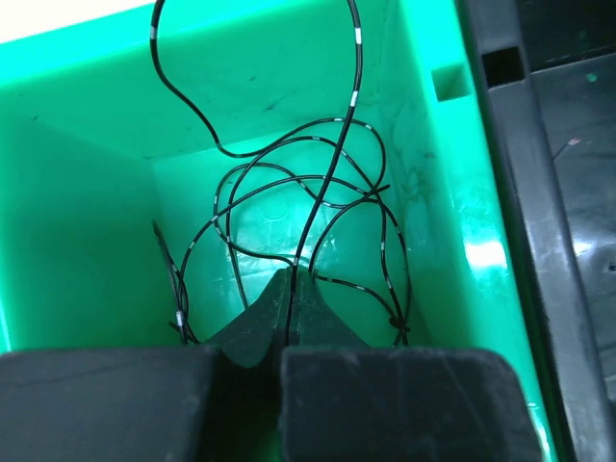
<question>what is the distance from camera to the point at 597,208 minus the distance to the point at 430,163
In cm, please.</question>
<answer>6 cm</answer>
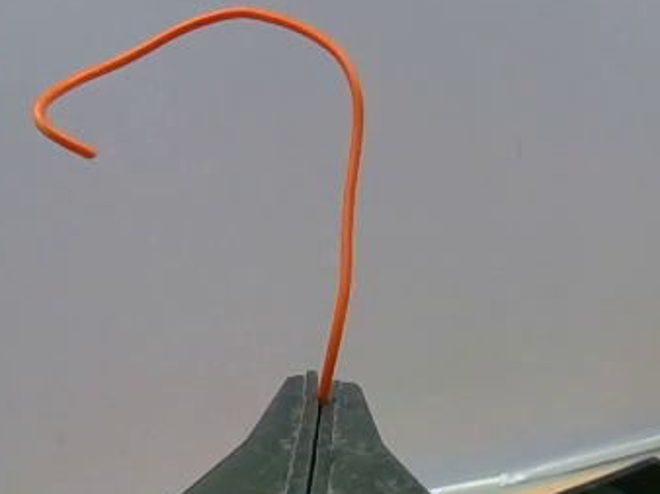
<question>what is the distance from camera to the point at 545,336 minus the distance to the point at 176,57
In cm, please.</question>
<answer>14 cm</answer>
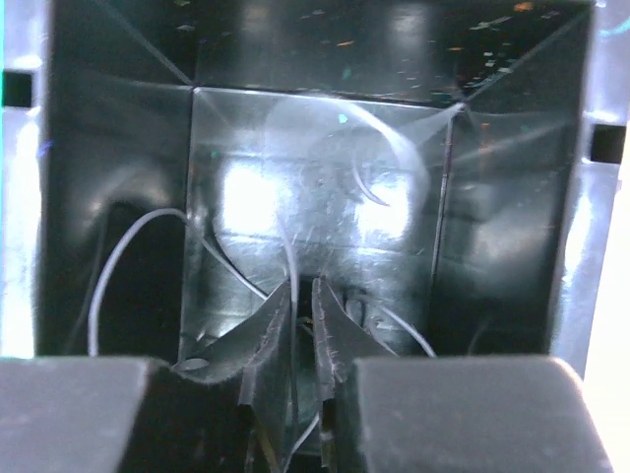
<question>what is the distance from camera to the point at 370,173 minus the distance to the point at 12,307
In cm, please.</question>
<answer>7 cm</answer>
